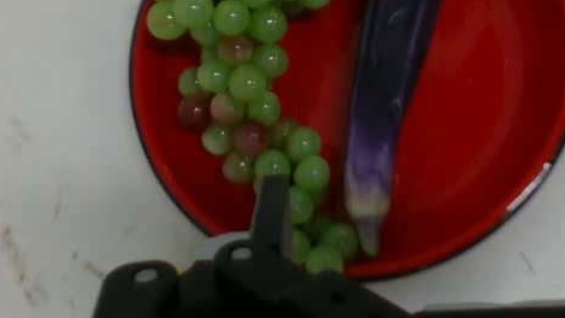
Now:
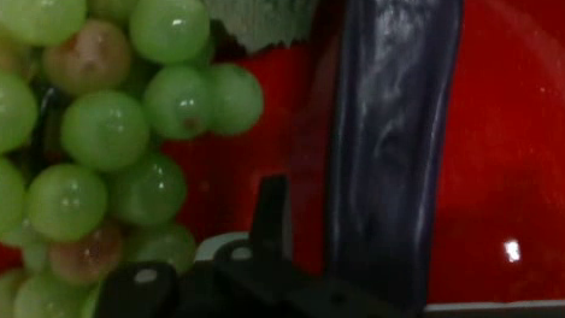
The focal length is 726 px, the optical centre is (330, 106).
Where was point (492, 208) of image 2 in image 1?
[453, 72]
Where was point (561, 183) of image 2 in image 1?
[495, 61]
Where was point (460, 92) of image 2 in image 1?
[445, 8]
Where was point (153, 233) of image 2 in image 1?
[267, 47]
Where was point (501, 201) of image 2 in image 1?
[460, 68]
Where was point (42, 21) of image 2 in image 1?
out of view
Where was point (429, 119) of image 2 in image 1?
[416, 6]
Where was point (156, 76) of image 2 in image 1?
out of view
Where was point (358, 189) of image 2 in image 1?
[374, 38]
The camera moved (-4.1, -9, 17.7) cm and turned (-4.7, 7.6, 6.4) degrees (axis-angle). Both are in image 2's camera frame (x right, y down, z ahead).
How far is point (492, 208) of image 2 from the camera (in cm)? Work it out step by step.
Match in image 1: (453, 72)
Lens distortion: small
With the camera's turn undone = (453, 72) rotated by (4.7, -7.6, -6.4) degrees = (348, 5)
Disparity in y = 5 - 208 = -203 px
Pixels from centre = 5 - 106 = -101 px
Depth = (focal length × move down - pixels from centre × move ahead) / disparity = (726 × (-9) - (-101) × 17.7) / (-203) = (-6534 - (-1787.7)) / (-203) = -4746.3 / (-203) = 23.4 cm
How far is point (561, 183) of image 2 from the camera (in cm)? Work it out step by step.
Match in image 1: (495, 61)
Lens distortion: small
With the camera's turn undone = (495, 61) rotated by (4.7, -7.6, -6.4) degrees = (388, -10)
Disparity in y = -10 - 183 = -193 px
Pixels from centre = -10 - 106 = -116 px
Depth = (focal length × move down - pixels from centre × move ahead) / disparity = (726 × (-9) - (-116) × 17.7) / (-193) = (-6534 - (-2053.2)) / (-193) = -4480.8 / (-193) = 23.2 cm
